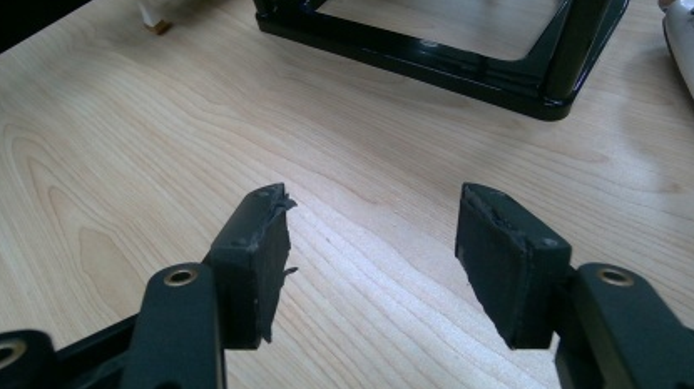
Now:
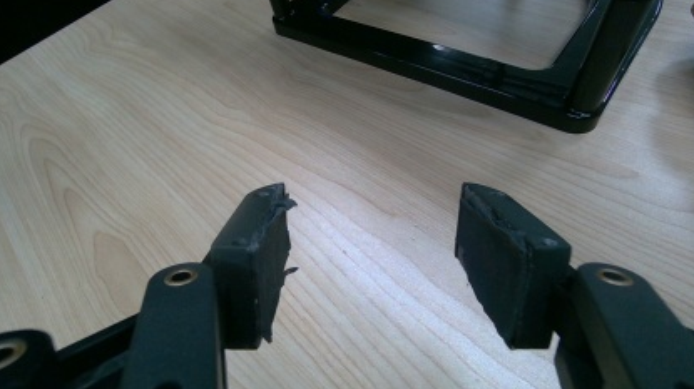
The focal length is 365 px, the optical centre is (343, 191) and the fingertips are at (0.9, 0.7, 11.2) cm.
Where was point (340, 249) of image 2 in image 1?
[323, 237]
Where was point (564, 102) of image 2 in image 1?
[538, 91]
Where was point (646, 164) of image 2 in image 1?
[615, 148]
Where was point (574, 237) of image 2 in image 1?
[548, 219]
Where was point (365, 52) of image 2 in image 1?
[348, 47]
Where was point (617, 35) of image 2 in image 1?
[583, 25]
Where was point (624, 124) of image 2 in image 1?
[595, 111]
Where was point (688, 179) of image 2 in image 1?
[654, 162]
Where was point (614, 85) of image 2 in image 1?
[585, 75]
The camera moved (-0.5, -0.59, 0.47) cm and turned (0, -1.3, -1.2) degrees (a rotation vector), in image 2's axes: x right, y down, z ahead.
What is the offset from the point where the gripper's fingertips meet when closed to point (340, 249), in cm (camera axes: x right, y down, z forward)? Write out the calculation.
In image 1: (323, 237)
Lens distortion: small
Corrected for the turn = (323, 237) rotated by (0, 1.3, 1.2) degrees = (330, 237)
Shift in y = 237 − 249 = -12 px
Pixels from centre = 237 − 191 = 46 px
Depth = (focal length × move down − pixels from centre × move ahead) / shift = (365 × (-0.59) − 46 × 0.47) / (-12) = (-215.35 − 21.62) / (-12) = -236.97 / (-12) = 19.7 cm
Right of the camera = (x − centre x) × depth / focal length = (340 − 343) × 19.7 / 365 = -0.2 cm
Down from the camera = (y − centre y) × depth / focal length = (249 − 191) × 19.7 / 365 = 3.1 cm
Offset = (right, down, depth) − fingertips = (-0.2, 3.1, 19.7) − (0.9, 0.7, 11.2) = (-1.1, 2.4, 8.5) cm
Would closing now pinch that exact spot? no
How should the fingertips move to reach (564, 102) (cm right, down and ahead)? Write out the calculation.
In image 1: (538, 91)
Lens distortion: small
Corrected for the turn = (538, 91) rotated by (0, 1.3, 1.2) degrees = (551, 94)
Shift in x = 551 − 564 = -13 px
Pixels from centre = 551 − 343 = 208 px
Depth = (focal length × move right − pixels from centre × move ahead) / shift = (365 × (-0.5) − 208 × 0.47) / (-13) = (-182.5 − 97.76) / (-13) = -280.26 / (-13) = 21.6 cm
Right of the camera = (x − centre x) × depth / focal length = (564 − 343) × 21.6 / 365 = 13.1 cm
Down from the camera = (y − centre y) × depth / focal length = (102 − 191) × 21.6 / 365 = -5.3 cm
Offset = (right, down, depth) − fingertips = (13.1, -5.3, 21.6) − (0.9, 0.7, 11.2) = (12.2, -6.0, 10.4) cm
Would closing now pinch that exact spot? no
